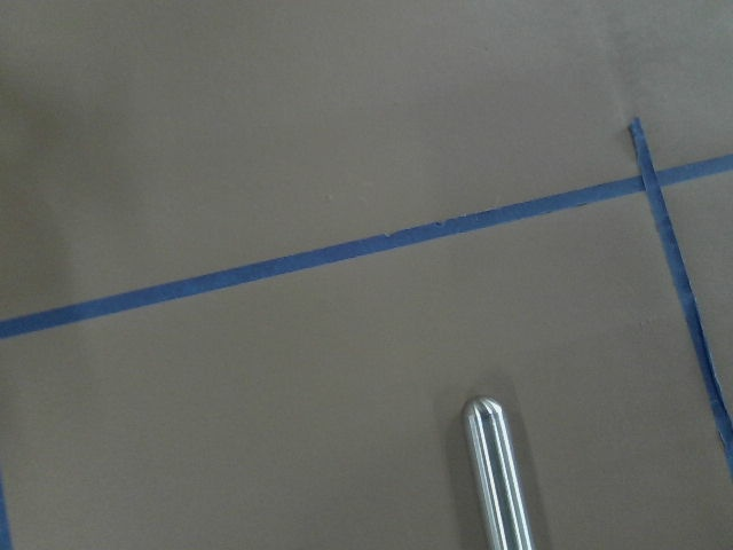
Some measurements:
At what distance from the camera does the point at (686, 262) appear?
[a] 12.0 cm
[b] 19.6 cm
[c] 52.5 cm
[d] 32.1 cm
d
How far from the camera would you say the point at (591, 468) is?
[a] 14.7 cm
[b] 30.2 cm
b
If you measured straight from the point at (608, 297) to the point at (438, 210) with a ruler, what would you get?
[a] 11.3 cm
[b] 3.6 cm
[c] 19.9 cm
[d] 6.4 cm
a
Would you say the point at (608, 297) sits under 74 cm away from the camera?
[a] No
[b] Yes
b
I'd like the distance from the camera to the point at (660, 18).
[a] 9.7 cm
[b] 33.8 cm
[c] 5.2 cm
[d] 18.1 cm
b
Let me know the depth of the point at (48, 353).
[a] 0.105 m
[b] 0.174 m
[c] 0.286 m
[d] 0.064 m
c
